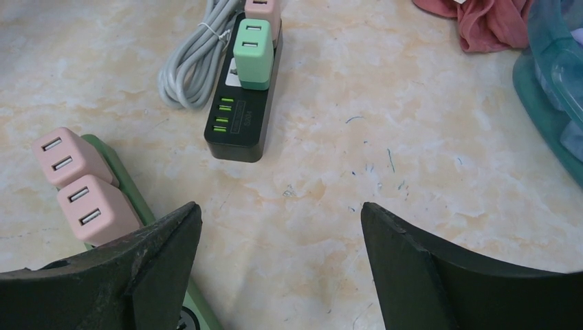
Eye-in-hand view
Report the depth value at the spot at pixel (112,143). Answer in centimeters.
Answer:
About 28.4cm
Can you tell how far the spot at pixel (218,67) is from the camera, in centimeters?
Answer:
About 31.9cm
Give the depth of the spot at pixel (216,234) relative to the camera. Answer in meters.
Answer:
About 0.252m
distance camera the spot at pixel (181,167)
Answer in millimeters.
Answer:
About 275mm
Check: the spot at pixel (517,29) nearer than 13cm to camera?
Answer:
No
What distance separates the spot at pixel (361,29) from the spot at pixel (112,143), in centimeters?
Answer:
About 29.5cm
